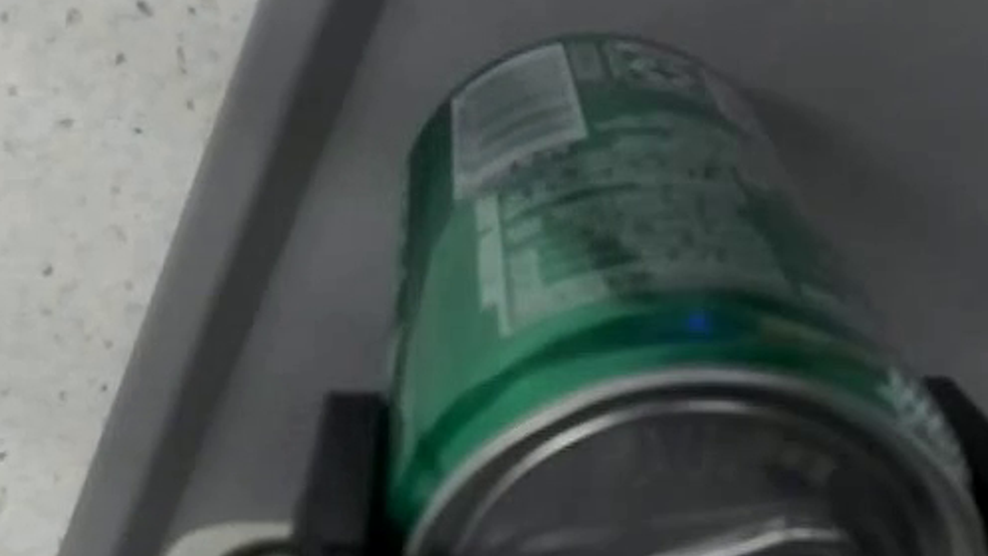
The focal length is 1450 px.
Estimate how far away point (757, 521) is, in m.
0.133
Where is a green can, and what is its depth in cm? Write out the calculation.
Pixel: (678, 473)
Edges: (394, 445), (923, 390)
Apparent span = √((923 - 394)² + (445 - 390)²) = 532 px
Actual span ≈ 5.0 cm
Distance from the camera = focal length · actual span / apparent span = 1450 · 5.0 / 532 = 13.6 cm
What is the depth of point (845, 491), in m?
0.132
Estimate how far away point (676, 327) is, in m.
0.134
